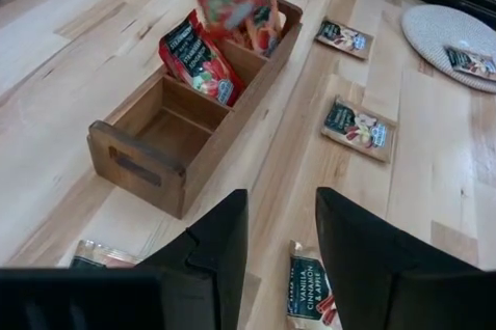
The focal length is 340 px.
- Would a sideways shift to the camera's left take the gripper toward or away from the red tea sachet at <190, 54>?
a) away from
b) toward
- b
- On a round trip from its current spot to the red tea sachet at <190, 54> and back, does the gripper's return leg head left in the camera view?
a) no
b) yes
- a
